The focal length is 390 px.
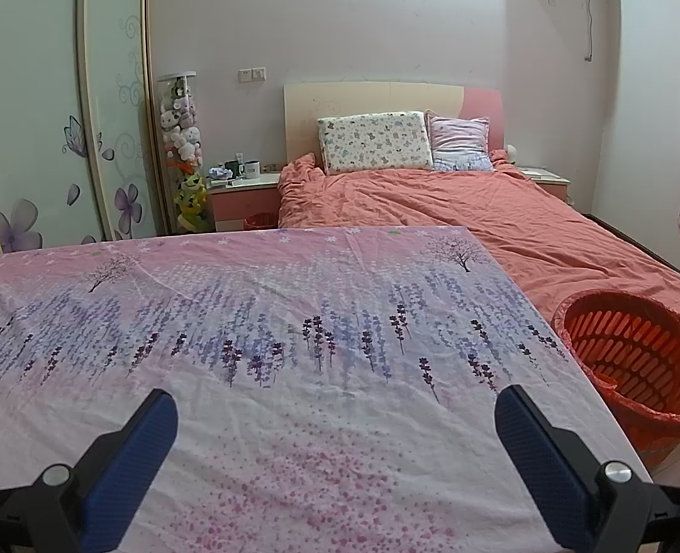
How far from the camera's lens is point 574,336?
51.4cm

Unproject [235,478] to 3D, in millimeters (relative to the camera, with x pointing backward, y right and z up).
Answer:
(-253, -78, -151)

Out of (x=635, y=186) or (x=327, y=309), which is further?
(x=635, y=186)

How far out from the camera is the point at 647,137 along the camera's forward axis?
216.1 cm

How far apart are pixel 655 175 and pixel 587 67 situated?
104.6cm

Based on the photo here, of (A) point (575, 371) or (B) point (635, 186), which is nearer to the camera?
(A) point (575, 371)

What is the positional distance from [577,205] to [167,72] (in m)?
3.436

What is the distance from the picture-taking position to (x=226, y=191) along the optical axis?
2.203 m

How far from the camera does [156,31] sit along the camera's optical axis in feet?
6.523

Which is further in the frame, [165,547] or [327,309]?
[327,309]

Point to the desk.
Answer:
(278, 330)

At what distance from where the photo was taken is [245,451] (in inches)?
10.91

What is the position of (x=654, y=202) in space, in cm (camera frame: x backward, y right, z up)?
(-221.0, 242.7, 59.2)

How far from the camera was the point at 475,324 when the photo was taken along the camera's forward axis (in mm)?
427

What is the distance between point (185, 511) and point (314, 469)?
0.103 metres

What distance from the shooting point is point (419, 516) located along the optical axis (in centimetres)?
22.5

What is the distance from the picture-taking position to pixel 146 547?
19.1 centimetres

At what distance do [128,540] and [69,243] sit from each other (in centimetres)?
157.8
